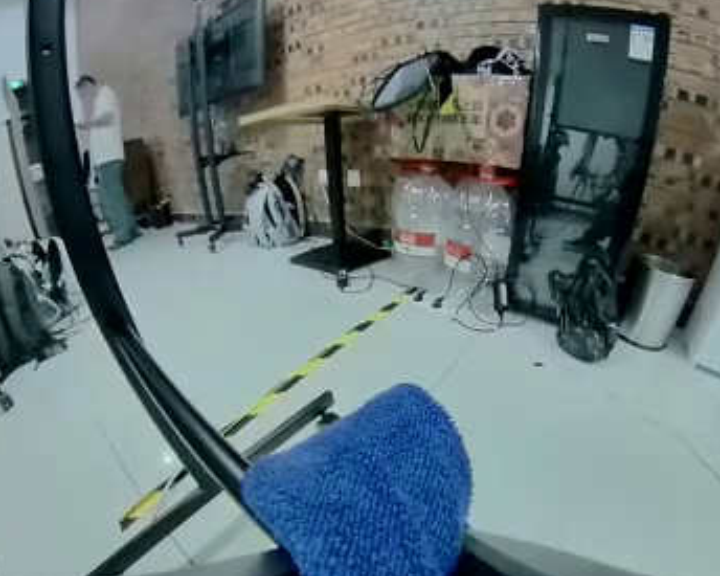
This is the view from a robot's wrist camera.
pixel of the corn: Not found
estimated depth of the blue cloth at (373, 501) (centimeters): 7.1
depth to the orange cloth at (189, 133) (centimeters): Not visible
